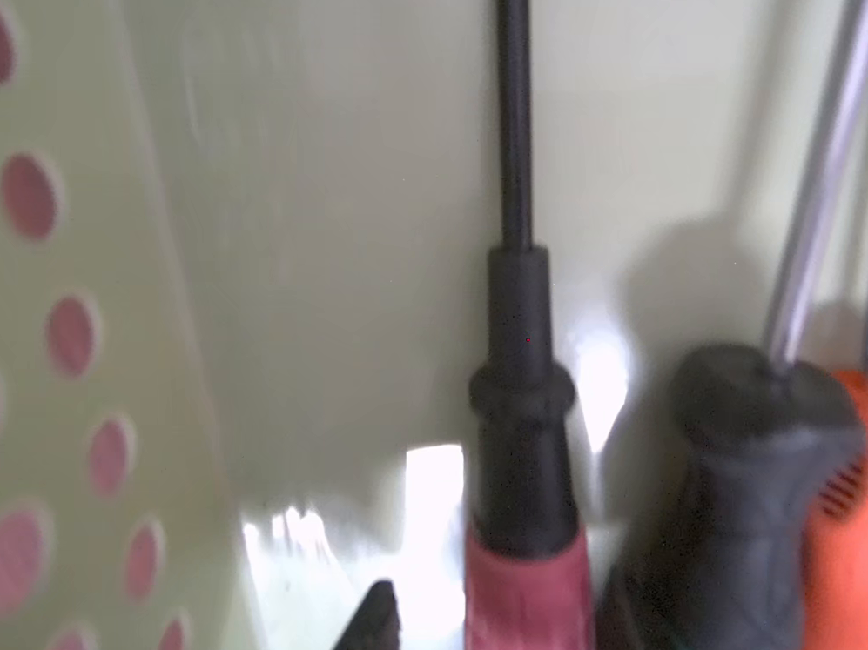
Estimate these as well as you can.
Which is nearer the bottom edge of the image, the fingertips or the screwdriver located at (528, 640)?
the screwdriver located at (528, 640)
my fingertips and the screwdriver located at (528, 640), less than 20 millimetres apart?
yep
